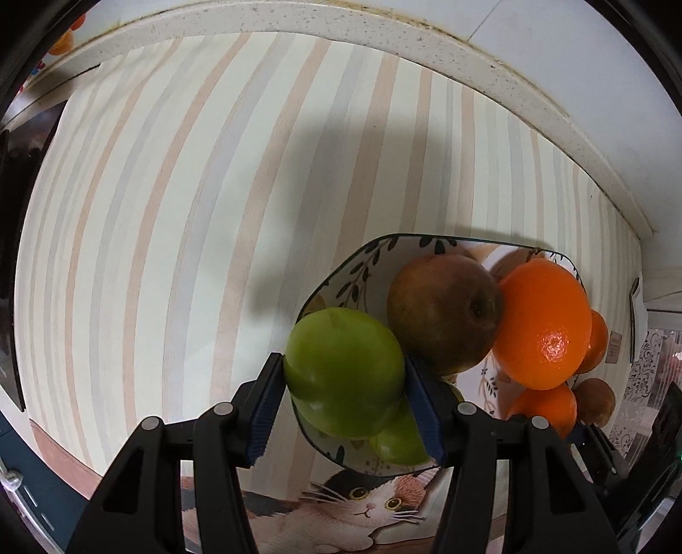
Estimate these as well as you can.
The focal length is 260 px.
Suppose the robot picks up the brownish fruit at x=443, y=308, then the cat at x=327, y=508. Which way does its hand move between the picks, left or right?
Options: right | left
Answer:
left
From the camera's view, is it untrue that the brownish fruit at x=443, y=308 is not to the right of the cat at x=327, y=508?
Options: no | yes
Answer:
yes
Which direction should the cat at x=327, y=508 be pushed, away from the camera or toward the camera, so it ends up the same distance from the lens as the green apple at x=344, y=366?
Options: away from the camera | toward the camera
Answer:
toward the camera
Which statement about distance from the camera is true: the brownish fruit at x=443, y=308 is nearer or the cat at x=327, y=508 is nearer?
Options: the brownish fruit is nearer | the cat is nearer
Answer:
the brownish fruit is nearer
